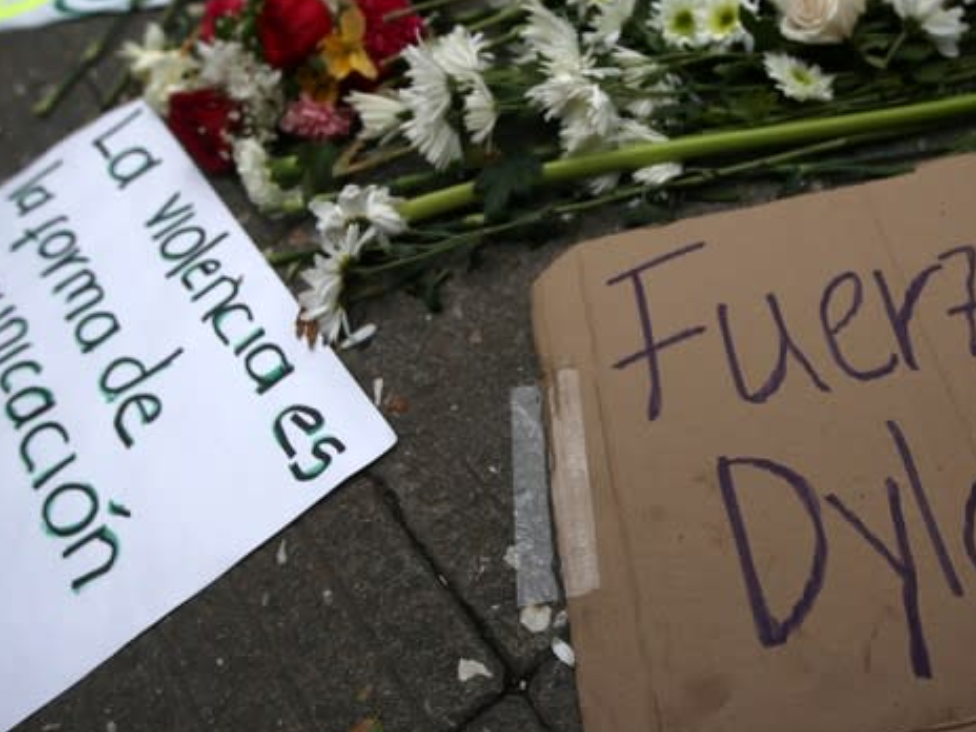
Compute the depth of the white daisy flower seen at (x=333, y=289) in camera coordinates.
535 millimeters
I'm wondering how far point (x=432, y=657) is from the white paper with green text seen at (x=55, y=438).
242 millimeters
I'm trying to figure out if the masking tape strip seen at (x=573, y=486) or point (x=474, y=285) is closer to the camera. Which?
the masking tape strip seen at (x=573, y=486)
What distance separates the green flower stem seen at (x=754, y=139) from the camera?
541 millimeters
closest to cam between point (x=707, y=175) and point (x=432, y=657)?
point (x=432, y=657)
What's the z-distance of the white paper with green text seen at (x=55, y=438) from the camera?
561 millimeters
